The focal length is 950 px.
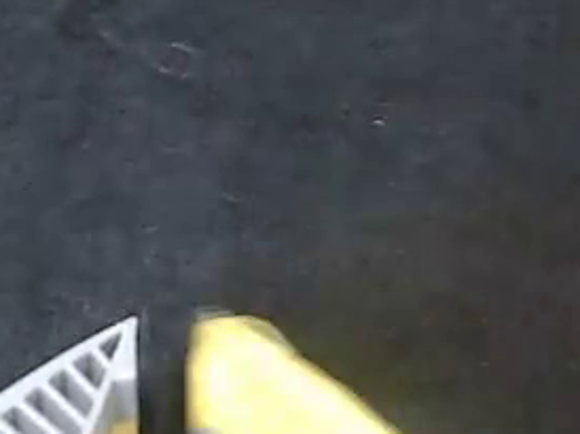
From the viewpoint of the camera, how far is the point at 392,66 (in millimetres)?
142

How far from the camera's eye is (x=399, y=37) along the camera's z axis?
14.2cm

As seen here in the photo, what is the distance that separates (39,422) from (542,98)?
8.6 cm

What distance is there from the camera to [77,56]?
137mm

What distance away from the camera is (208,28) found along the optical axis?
140 millimetres

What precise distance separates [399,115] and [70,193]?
49 millimetres

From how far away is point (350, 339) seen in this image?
0.448 ft

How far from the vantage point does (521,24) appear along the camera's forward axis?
5.68 inches

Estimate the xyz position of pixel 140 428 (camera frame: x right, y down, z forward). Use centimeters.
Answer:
(-2.0, 2.9, 12.9)

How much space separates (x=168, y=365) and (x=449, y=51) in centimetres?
6.1

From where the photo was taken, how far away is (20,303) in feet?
0.434

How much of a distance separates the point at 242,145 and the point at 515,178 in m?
0.040

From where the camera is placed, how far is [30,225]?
133 millimetres

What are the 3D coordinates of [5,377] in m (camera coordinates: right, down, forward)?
(-0.040, 0.022, 0.131)

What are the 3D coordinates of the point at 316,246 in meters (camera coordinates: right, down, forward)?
(0.004, 0.004, 0.137)

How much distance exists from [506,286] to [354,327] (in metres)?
0.023

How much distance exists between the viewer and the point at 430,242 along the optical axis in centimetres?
13.9
